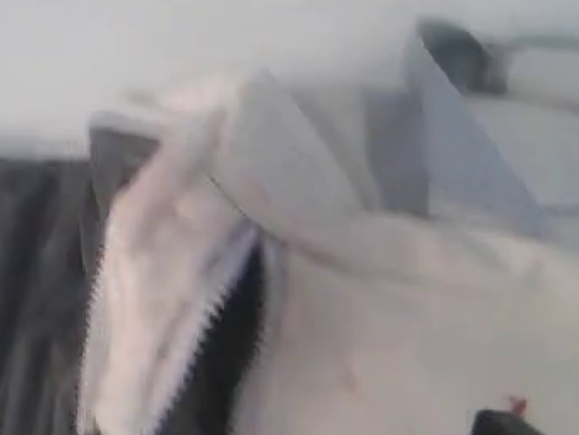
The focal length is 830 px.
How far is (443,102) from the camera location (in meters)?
0.409

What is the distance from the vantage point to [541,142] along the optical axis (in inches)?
16.09

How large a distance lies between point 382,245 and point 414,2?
140mm

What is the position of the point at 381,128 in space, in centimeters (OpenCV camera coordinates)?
(4.3, -4.2, 39.9)

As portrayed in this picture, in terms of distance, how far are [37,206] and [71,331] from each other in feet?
0.196

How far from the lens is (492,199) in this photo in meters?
0.385

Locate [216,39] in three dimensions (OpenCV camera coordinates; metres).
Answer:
(-0.035, -0.085, 0.398)

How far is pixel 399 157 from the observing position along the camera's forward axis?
0.395 metres

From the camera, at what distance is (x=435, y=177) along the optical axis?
0.385 m

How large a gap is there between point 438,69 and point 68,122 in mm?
177

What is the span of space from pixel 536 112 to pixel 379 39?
0.271ft

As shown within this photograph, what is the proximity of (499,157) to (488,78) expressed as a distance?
0.044m

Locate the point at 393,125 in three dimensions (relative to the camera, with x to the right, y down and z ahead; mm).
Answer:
(49, -43, 400)

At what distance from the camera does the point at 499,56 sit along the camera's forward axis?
0.419 m

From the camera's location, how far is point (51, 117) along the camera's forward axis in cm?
37.7

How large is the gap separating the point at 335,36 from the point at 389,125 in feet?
0.169

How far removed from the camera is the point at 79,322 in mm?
345

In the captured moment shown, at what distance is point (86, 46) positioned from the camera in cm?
38.9
